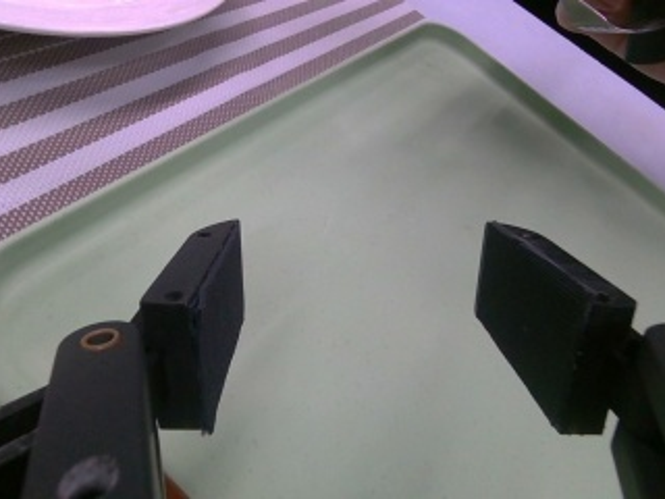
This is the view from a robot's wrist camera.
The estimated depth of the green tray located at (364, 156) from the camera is 246 mm.
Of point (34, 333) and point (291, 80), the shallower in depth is point (34, 333).
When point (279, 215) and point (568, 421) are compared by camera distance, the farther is point (279, 215).
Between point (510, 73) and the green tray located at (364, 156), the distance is 185 mm.
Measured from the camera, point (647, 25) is 229 mm away.
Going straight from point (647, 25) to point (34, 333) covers 299 mm.
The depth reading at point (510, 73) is 356 mm.
